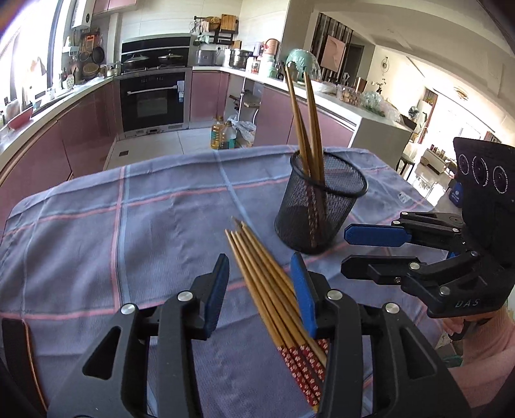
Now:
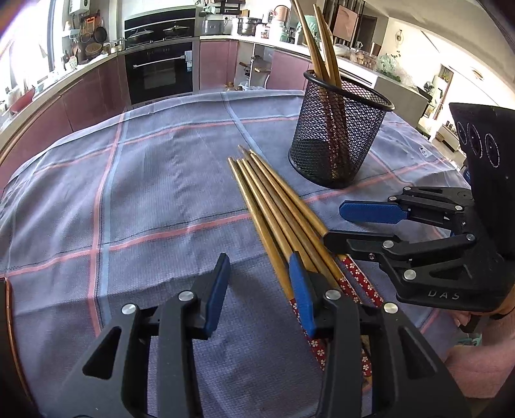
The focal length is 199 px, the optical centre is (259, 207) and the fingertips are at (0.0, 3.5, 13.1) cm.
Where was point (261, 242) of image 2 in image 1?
[253, 305]
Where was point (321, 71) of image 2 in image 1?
[306, 152]
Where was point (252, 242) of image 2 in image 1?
[247, 304]
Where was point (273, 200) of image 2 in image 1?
[262, 270]
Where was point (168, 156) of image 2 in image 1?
[171, 225]
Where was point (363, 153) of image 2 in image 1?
[339, 223]
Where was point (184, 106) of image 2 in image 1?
[181, 167]
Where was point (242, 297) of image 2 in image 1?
[241, 347]
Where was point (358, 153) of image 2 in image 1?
[335, 224]
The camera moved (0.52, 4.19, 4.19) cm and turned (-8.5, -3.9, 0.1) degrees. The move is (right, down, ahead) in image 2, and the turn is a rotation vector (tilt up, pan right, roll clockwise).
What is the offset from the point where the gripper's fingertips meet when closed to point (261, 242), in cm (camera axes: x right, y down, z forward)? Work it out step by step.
Same point in image 1: (253, 305)
Lens distortion: too large to triangulate
Depth ≈ 14.2 cm
Right of the camera = (x - centre x) * depth / focal length = (261 - 259) * 14.2 / 199 = 0.1 cm
Down from the camera = (y - centre y) * depth / focal length = (242 - 207) * 14.2 / 199 = 2.5 cm
From the fingertips = (right, down, depth) - fingertips = (0.1, 2.5, 14.2) - (0.0, 3.5, 13.1) = (0.1, -1.0, 1.1) cm
Would closing now pinch that exact spot? maybe
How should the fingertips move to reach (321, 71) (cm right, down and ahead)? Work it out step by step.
Same point in image 1: (306, 152)
Lens distortion: too large to triangulate
Depth ≈ 15.3 cm
Right of the camera ≈ 6.0 cm
Down from the camera ≈ -13.3 cm
From the fingertips = (right, down, depth) - fingertips = (6.0, -13.3, 15.3) - (0.0, 3.5, 13.1) = (6.0, -16.8, 2.2) cm
Would closing now pinch that exact spot? no
